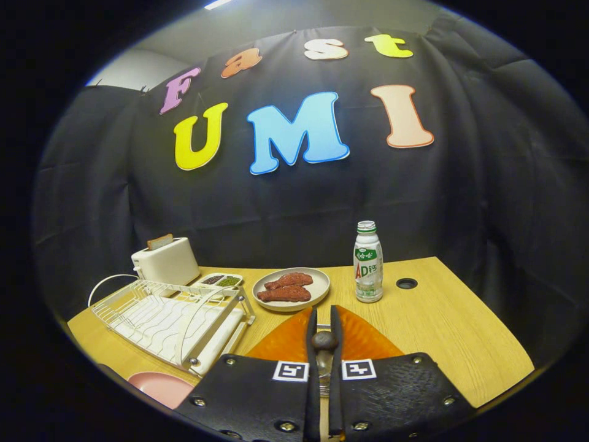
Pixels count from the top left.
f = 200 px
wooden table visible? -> Yep.
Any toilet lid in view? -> Nope.
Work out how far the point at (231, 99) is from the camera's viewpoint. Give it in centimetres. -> 65.2 centimetres.
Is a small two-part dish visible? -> Yep.
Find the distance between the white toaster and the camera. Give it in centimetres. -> 51.9 centimetres.
